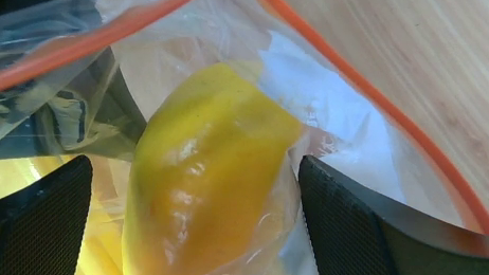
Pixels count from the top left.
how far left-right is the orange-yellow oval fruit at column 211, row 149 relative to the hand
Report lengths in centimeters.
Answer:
0.5 centimetres right.
